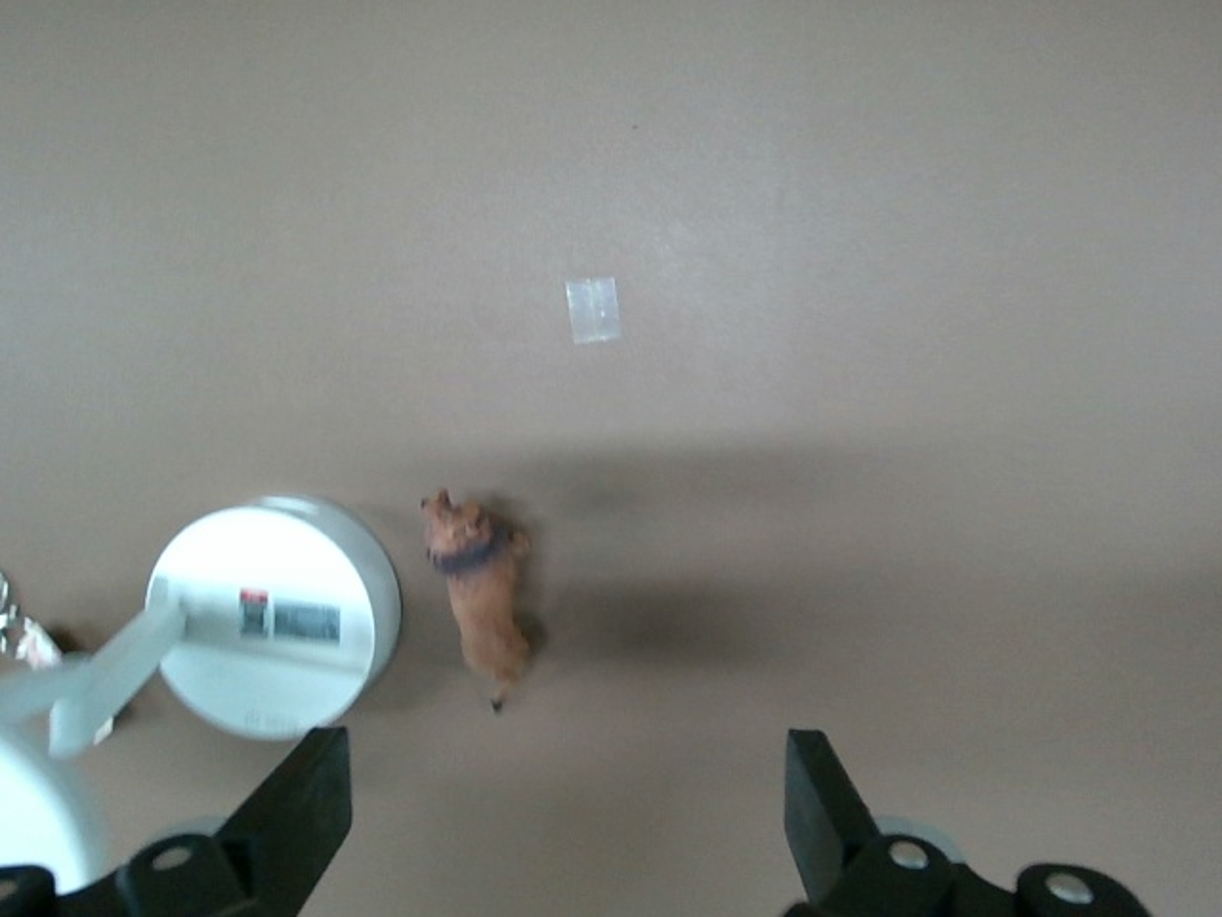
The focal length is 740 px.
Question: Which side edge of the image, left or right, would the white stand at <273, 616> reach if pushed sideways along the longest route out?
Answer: right

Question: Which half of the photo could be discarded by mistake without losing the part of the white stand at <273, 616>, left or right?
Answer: right

